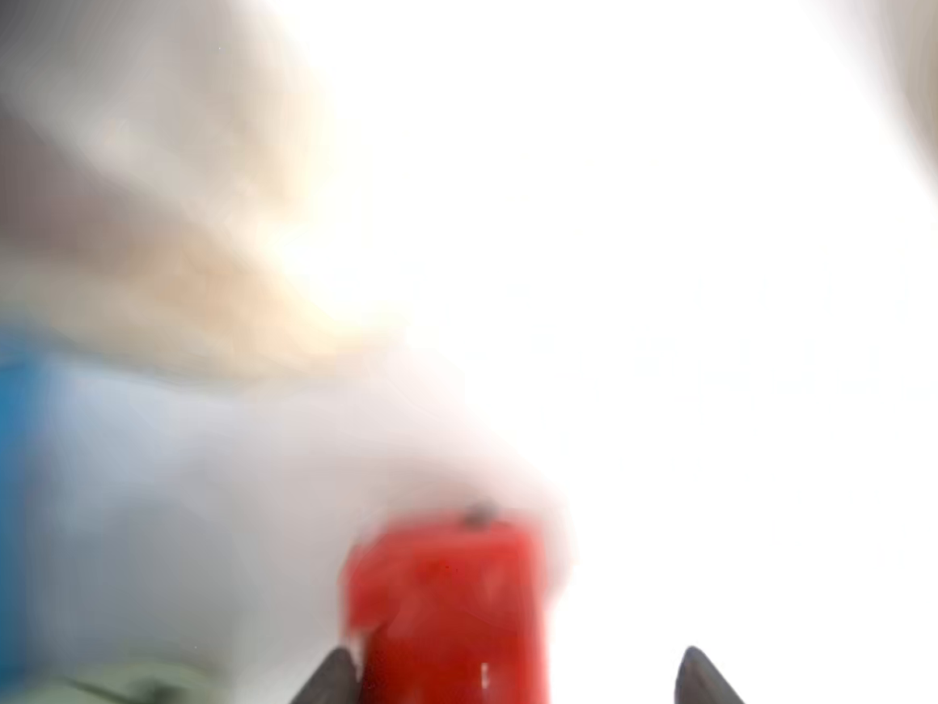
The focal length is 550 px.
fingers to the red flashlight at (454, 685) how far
1.5 centimeters
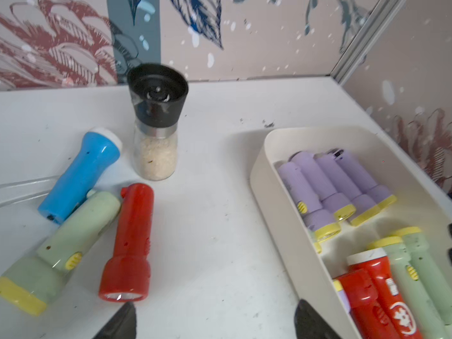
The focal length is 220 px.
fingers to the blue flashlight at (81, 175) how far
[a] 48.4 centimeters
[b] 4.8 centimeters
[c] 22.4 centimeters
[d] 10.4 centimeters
[c] 22.4 centimeters
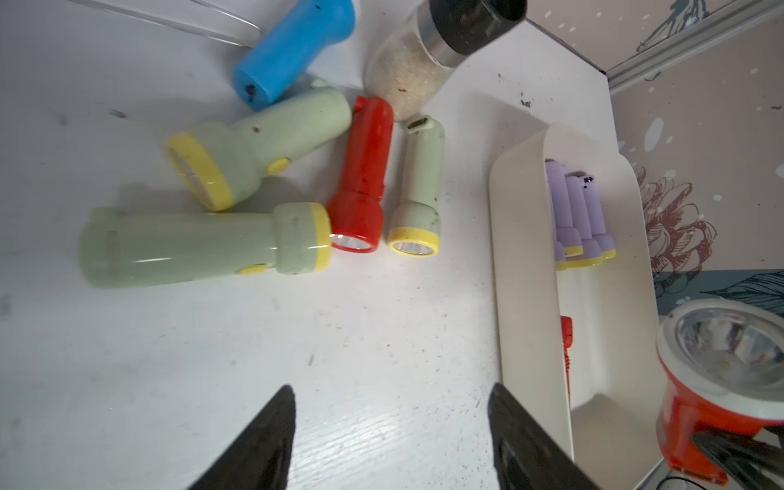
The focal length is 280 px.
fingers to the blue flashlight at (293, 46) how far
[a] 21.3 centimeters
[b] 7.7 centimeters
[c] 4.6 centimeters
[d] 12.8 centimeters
[a] 21.3 centimeters
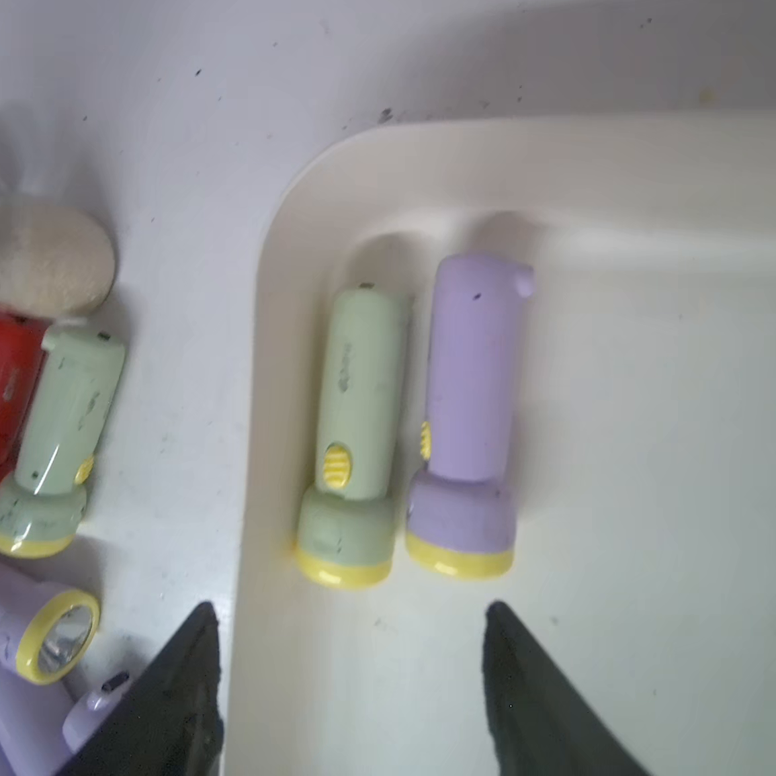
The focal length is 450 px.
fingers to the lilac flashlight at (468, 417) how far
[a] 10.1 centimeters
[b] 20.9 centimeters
[a] 10.1 centimeters
